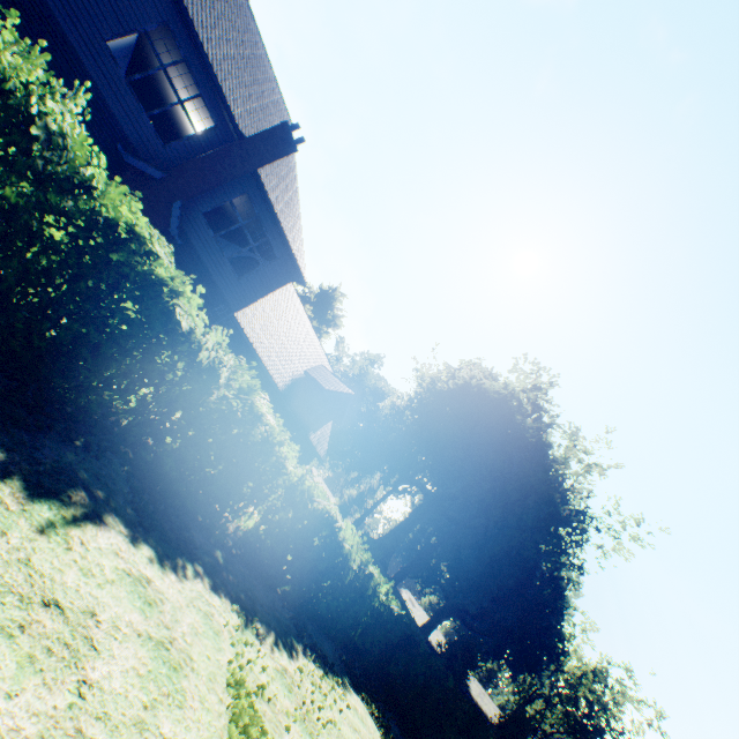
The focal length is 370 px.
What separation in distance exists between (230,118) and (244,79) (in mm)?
2917

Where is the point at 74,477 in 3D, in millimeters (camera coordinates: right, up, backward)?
(-3437, -1258, -4305)

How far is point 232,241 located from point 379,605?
21946mm

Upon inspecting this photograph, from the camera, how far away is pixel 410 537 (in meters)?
58.6

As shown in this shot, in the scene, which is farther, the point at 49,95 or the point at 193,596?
the point at 193,596

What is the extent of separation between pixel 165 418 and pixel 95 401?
3.38 ft

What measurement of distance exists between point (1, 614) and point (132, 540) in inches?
72.0

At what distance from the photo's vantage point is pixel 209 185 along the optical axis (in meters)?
13.0

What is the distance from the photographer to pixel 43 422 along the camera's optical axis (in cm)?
445

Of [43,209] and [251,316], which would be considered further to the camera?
[251,316]

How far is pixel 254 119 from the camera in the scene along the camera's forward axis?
1450 cm

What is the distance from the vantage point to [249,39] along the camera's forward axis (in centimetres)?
1547

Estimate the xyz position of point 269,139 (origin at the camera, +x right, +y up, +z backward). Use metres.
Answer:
(-3.65, 8.41, -13.49)

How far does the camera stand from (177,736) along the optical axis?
3254mm

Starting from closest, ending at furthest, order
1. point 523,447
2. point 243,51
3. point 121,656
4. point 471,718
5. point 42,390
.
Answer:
point 121,656 < point 42,390 < point 471,718 < point 243,51 < point 523,447

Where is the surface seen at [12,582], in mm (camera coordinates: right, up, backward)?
(-2905, -1732, -3004)

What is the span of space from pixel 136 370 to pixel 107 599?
3.12 metres

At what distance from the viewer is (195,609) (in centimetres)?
495

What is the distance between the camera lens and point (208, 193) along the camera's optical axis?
13.6 meters

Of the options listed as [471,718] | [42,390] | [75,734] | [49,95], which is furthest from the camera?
[471,718]

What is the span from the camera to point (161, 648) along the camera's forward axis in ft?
12.5

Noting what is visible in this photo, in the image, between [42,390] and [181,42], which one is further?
[181,42]

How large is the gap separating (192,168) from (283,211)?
12.9 feet
